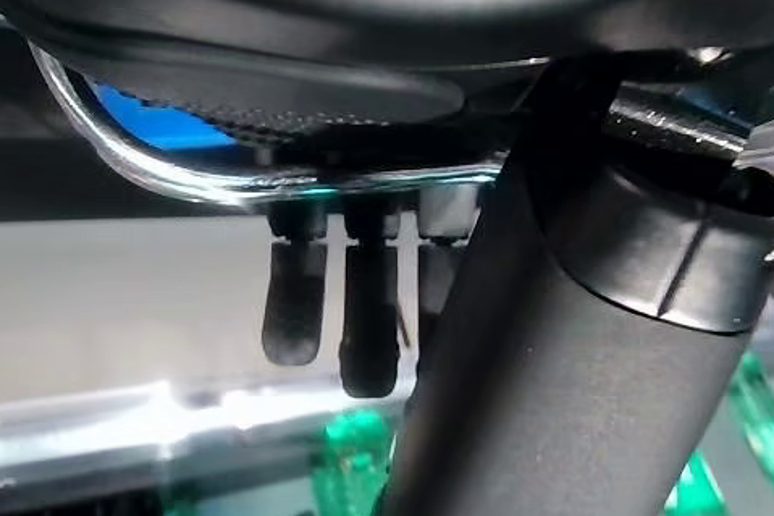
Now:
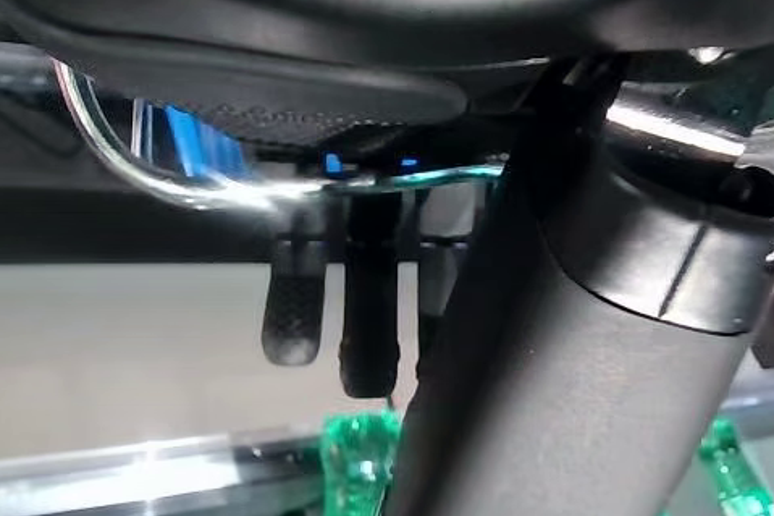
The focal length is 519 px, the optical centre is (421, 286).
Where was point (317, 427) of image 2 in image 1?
hidden
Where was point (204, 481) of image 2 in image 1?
[238, 418]
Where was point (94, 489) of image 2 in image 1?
[129, 428]
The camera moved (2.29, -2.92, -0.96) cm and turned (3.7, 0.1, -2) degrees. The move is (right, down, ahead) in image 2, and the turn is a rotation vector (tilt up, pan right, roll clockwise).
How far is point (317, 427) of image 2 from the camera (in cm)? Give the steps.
Match in image 1: hidden, so can't triangulate
Depth ≈ 45.2 cm
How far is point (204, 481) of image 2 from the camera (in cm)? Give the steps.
Match in image 1: (238, 418)
Lens distortion: small
With the camera's turn undone = (238, 418) rotated by (-3.7, -0.1, 2) degrees = (228, 448)
Shift in y = 448 - 481 = -33 px
Pixels from centre = 448 - 286 = 162 px
Depth = (focal length * move down - pixels from centre * move ahead) / shift = (519 * (-2.92) - 162 * (-0.96)) / (-33) = (-1515.48 - (-155.52)) / (-33) = -1359.96 / (-33) = 41.2 cm
